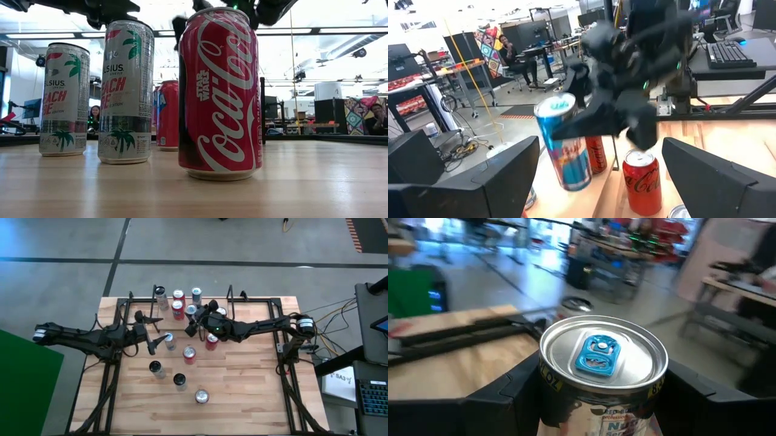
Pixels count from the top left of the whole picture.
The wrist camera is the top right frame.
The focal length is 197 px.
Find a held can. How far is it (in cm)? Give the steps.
Pixel: (642, 181)
Edge pixels: (625, 183), (659, 181)
Size in the image = sqrt((659 - 625)**2 + (183 - 181)**2) = 34 px
True size ~ 6.0 cm
Depth = focal length * true size / size in the image = 197 * 6.0 / 34 = 34.8 cm
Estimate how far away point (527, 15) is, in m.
5.199
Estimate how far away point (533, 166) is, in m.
0.097
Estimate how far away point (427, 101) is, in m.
2.785
